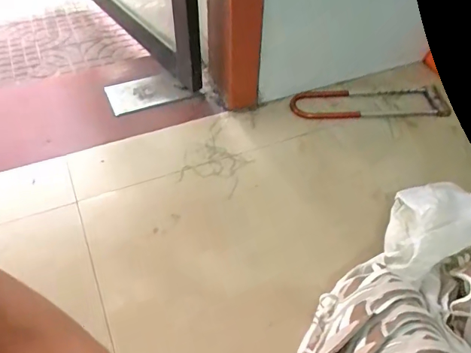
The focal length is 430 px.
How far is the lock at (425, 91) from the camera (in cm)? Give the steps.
Endpoints: (289, 103), (445, 100)
Actual span ≈ 39.9 cm
Span in pixels = √((445 - 289)² + (103 - 100)²) = 156 px
Distance from the camera = focal length · actual span / span in pixels = 430 · 39.9 / 156 = 110.0 cm
